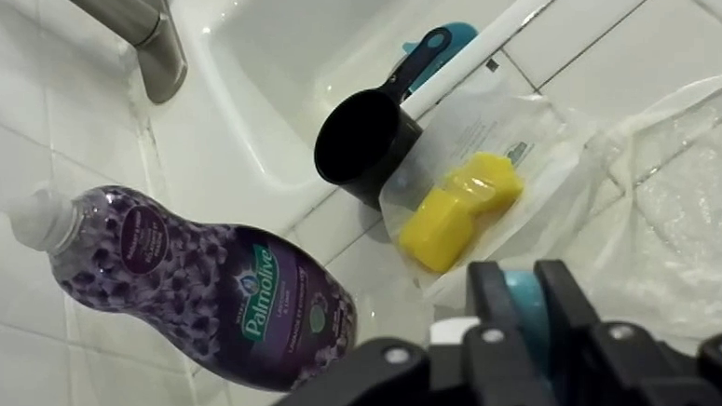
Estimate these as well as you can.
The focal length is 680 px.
camera-nearest of the surface at <39, 72> and the surface at <706, 281> = The surface at <706, 281>.
point-to-point distance the surface at <570, 25>–the surface at <39, 72> = 53.4 centimeters.
camera-to-Palmolive bottle at <214, 293> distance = 40.1 centimeters.
the surface at <570, 25> distance to camera = 49.3 centimeters.
Euclidean the surface at <102, 388>–the Palmolive bottle at <214, 293> = 16.3 centimeters.
